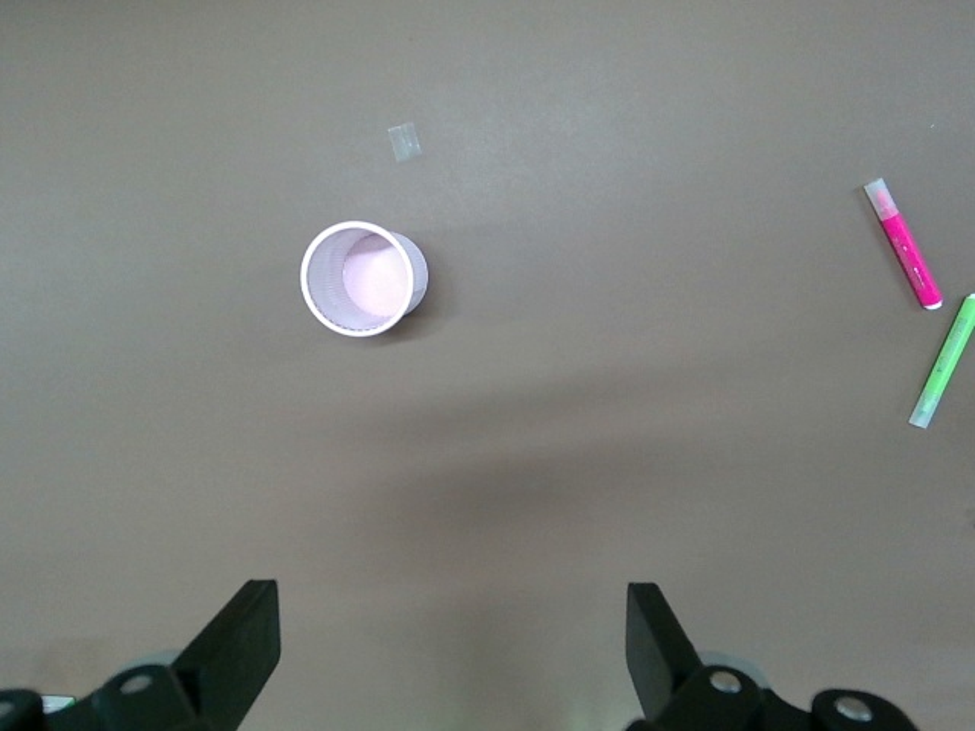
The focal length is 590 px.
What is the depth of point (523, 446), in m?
0.59
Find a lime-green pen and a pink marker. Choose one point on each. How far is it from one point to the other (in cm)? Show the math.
Lime-green pen: pixel (946, 366), depth ≈ 54.0 cm
Pink marker: pixel (895, 227), depth ≈ 52.6 cm
Gap across the image ≈ 13.7 cm
Depth gap = 54.0 - 52.6 = 1.4 cm
Total distance = sqrt(gap across the image^2 + depth gap^2) = sqrt(13.7^2 + 1.4^2) = 13.8 cm
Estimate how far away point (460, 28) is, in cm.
51.5
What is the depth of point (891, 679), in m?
0.62
